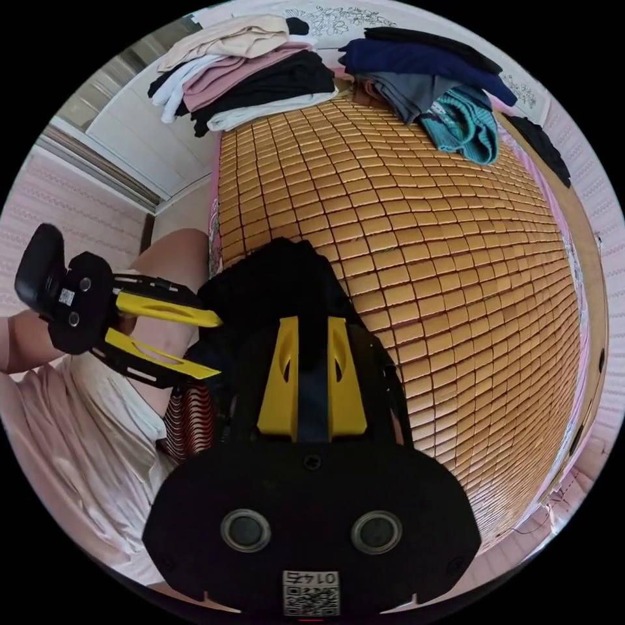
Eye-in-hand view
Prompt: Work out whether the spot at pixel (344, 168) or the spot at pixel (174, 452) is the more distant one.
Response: The more distant is the spot at pixel (174, 452).

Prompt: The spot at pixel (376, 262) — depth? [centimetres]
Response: Estimated at 23.8 centimetres.

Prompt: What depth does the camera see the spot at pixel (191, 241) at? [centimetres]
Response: 28.4 centimetres from the camera.

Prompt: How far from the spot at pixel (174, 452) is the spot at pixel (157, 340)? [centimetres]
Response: approx 29.0 centimetres

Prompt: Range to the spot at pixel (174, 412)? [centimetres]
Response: Its depth is about 29.3 centimetres.

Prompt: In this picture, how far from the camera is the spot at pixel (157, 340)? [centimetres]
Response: I'd say 25.0 centimetres.

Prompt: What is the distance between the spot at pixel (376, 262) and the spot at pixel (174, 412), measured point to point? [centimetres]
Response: 48.3 centimetres or so.

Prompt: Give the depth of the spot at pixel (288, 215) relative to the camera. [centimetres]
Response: Maybe 25.6 centimetres.

